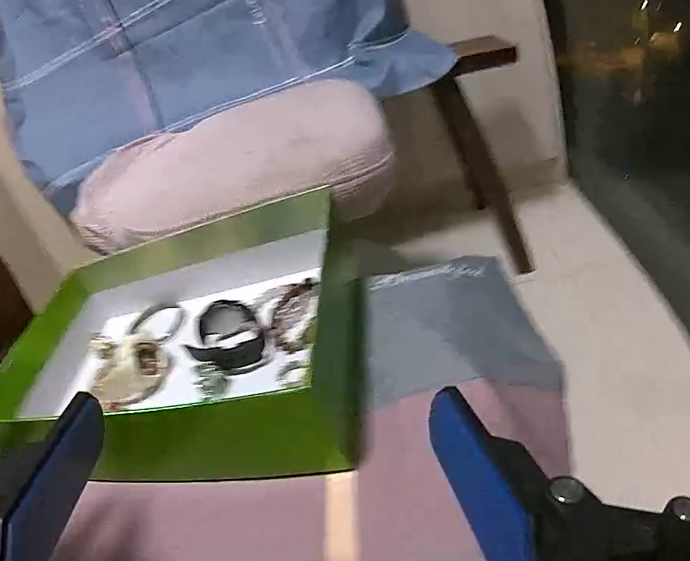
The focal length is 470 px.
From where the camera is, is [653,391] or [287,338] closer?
[287,338]

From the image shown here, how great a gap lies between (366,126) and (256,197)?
15.3cm

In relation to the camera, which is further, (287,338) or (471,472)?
(287,338)

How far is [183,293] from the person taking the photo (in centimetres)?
42.2

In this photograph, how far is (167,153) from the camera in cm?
60.2

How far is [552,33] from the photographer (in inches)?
37.42

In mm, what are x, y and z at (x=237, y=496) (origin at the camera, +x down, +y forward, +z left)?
(125, 248, 58)

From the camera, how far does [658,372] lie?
2.221 ft

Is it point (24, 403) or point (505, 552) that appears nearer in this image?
point (505, 552)

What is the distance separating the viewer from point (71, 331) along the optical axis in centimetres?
39.5

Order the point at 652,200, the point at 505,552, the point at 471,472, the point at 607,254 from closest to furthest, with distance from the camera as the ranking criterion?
the point at 505,552, the point at 471,472, the point at 652,200, the point at 607,254

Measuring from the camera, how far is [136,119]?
91.8 centimetres

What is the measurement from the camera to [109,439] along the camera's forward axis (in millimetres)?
238

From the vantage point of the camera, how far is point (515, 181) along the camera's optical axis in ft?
3.90

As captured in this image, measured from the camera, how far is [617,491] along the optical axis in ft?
1.81

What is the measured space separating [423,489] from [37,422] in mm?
232

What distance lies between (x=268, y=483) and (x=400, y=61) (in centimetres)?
77.1

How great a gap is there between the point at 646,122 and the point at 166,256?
2.899 feet

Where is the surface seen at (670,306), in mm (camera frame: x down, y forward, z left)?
(53, 773, -655)

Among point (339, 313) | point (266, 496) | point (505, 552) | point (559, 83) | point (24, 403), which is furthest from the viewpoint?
point (559, 83)

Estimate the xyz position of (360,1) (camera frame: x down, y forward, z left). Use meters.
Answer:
(-0.580, 0.868, -0.052)

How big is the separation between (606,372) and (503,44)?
2.046 ft

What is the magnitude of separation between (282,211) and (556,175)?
104.3 cm
